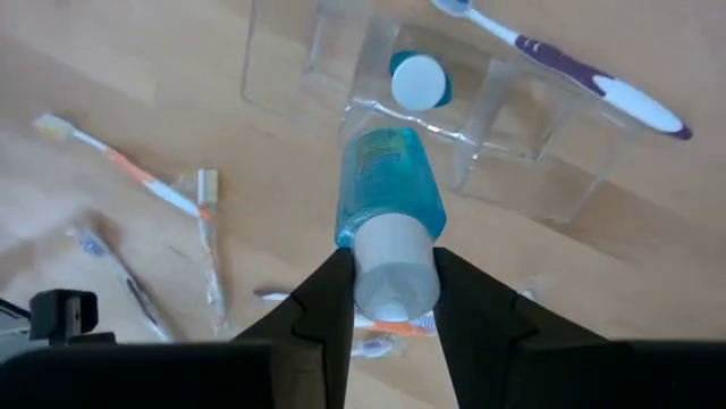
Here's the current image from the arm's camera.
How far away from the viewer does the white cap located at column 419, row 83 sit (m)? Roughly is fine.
0.16 m

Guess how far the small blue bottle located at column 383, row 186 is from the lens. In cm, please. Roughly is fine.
11 cm

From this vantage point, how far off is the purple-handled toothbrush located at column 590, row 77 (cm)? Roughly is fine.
22 cm

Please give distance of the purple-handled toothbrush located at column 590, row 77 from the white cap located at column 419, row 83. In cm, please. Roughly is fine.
13 cm

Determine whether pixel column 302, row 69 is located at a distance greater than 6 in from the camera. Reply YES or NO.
YES

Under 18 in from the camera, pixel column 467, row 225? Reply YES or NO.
YES

